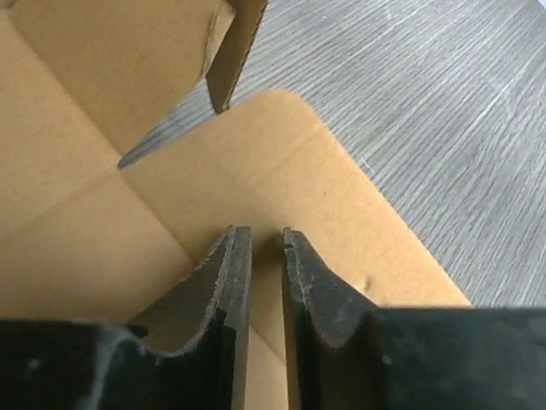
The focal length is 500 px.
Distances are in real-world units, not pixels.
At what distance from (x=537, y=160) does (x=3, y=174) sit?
0.873 ft

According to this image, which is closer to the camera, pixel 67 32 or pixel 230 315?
pixel 230 315

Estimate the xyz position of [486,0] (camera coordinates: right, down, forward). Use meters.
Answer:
(0.143, -0.137, 0.324)

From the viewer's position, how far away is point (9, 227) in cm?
13.7

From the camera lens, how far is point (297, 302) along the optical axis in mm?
90

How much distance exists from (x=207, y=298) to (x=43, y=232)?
73mm

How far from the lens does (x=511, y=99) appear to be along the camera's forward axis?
29.1 cm

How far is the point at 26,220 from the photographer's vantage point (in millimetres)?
139

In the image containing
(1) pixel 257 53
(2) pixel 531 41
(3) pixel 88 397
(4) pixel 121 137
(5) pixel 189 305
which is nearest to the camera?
(3) pixel 88 397

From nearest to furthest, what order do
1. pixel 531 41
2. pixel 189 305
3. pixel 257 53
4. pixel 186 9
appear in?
pixel 189 305
pixel 186 9
pixel 257 53
pixel 531 41

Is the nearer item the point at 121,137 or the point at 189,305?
the point at 189,305

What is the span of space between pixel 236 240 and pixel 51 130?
0.07 m

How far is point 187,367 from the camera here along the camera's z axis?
45 mm

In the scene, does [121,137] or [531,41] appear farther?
[531,41]

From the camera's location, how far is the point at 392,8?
27.0 centimetres

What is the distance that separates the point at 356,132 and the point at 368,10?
82 millimetres

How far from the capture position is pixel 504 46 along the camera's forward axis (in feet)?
1.02

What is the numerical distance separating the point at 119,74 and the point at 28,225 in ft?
0.17

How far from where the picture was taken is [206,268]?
10.9 cm

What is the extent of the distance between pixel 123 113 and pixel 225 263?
6.8 centimetres

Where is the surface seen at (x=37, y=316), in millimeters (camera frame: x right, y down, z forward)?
(-63, 30, 134)

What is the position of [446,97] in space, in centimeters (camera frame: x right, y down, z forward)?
(9.2, -5.7, 26.1)

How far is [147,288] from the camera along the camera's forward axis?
0.15 metres
